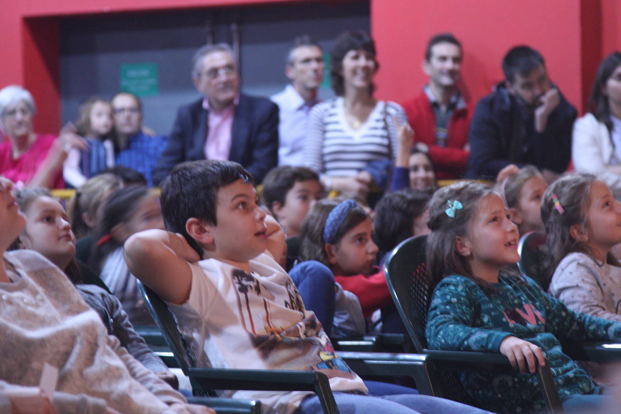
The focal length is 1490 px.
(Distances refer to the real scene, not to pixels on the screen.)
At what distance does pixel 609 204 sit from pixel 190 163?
195 cm

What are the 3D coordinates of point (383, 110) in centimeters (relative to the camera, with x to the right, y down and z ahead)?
(42, -55, 861)

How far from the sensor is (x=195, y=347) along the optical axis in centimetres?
357

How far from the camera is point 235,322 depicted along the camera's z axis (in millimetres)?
3574

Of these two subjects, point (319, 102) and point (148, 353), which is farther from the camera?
point (319, 102)

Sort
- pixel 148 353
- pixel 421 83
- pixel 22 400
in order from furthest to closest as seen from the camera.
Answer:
1. pixel 421 83
2. pixel 148 353
3. pixel 22 400

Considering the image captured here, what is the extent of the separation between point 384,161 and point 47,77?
571 cm

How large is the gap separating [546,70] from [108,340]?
6454 millimetres

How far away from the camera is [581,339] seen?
448cm

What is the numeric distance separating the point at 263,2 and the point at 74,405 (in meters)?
9.52

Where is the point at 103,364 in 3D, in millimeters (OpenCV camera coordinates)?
(-401, 305, 2901)

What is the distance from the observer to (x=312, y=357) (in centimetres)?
370

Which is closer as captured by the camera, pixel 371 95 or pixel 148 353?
pixel 148 353

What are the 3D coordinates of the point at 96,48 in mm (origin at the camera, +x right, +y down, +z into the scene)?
(-1908, -1419, 13355)

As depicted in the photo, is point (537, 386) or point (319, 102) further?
point (319, 102)

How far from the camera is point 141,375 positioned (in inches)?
125

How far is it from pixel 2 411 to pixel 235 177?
58.3 inches

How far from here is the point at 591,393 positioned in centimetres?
416

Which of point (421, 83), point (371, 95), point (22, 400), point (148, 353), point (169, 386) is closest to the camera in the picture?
point (22, 400)

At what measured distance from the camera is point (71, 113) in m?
13.5

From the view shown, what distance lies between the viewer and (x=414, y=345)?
432 centimetres

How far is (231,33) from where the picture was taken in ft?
41.9

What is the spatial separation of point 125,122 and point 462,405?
7.40 metres
